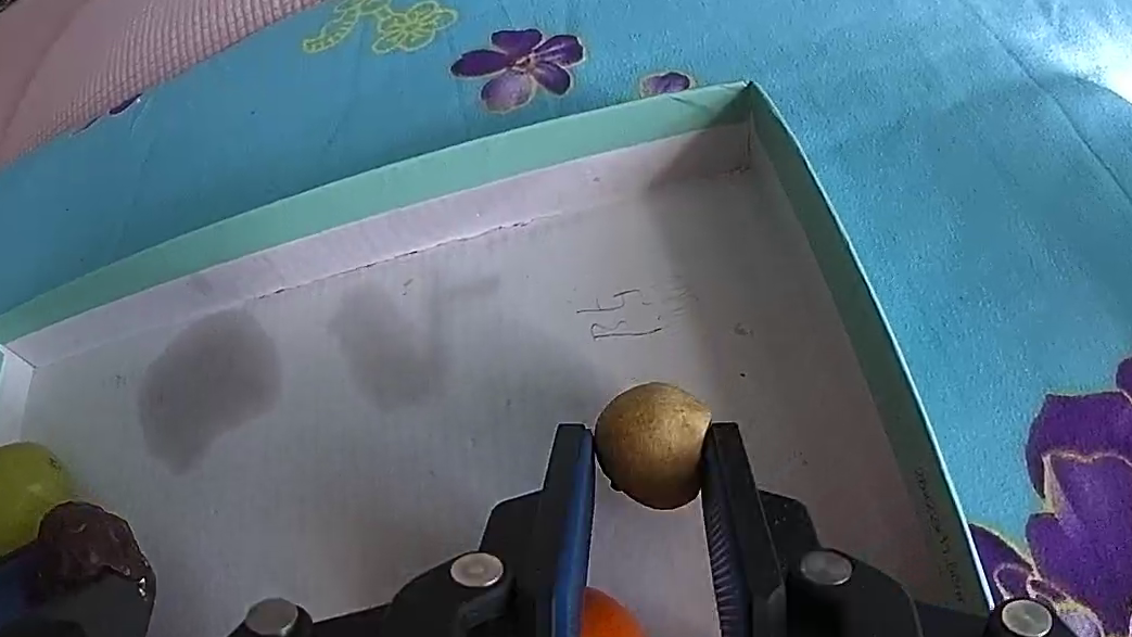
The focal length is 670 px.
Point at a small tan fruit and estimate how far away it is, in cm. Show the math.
Position in the image: (651, 430)
Opposite edges: (640, 501), (659, 383)
Span in pixels = sqrt((659 - 640)^2 + (501 - 383)^2) = 120 px
Physical span ≈ 2.2 cm
Depth = focal length * physical span / span in pixels = 670 * 2.2 / 120 = 12.3 cm
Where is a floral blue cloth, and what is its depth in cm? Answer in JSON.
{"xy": [1067, 176], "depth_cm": 16.6}
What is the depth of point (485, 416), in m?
0.153
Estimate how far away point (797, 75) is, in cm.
20.4
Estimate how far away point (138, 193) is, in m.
0.227
